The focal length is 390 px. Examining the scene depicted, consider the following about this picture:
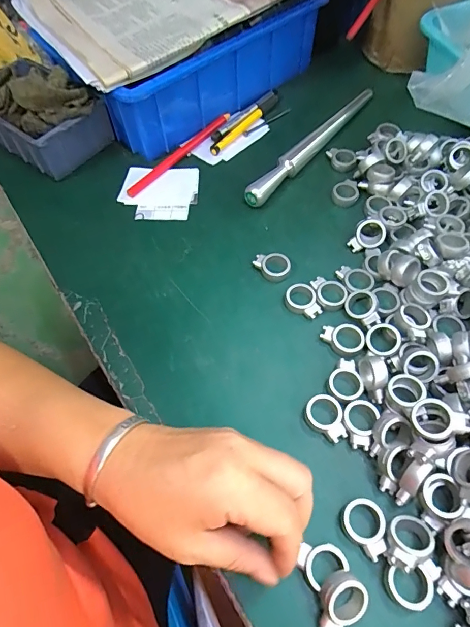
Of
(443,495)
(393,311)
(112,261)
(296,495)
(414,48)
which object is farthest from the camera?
(414,48)

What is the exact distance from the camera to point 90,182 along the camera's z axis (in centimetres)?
43.7

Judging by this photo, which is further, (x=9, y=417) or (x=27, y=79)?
(x=27, y=79)

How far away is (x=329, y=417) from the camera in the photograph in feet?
0.955

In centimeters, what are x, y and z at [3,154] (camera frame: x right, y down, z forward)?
(-28.1, -19.4, 47.9)

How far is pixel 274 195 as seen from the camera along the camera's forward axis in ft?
1.340

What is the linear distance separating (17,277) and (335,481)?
4.432ft

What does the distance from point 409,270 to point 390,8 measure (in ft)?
1.140

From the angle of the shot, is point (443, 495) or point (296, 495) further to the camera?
point (443, 495)

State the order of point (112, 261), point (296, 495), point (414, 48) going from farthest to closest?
point (414, 48) > point (112, 261) > point (296, 495)

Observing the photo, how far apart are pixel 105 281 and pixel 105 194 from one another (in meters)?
0.117

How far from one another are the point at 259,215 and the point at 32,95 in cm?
25.5

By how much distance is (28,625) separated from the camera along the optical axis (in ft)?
0.553

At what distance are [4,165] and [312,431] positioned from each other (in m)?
0.461

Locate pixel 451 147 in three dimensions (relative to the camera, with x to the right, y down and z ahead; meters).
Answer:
(0.224, -0.172, 0.410)

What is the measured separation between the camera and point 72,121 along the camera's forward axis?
0.401 metres

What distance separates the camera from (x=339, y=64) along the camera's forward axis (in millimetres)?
530

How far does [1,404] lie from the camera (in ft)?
0.769

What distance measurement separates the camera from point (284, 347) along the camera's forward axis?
32.5 cm

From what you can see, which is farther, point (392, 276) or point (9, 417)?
point (392, 276)

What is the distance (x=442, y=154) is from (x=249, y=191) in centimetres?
20.7

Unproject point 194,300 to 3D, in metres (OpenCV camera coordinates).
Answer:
(-0.035, -0.012, 0.344)

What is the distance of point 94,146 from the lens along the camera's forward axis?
0.444 m
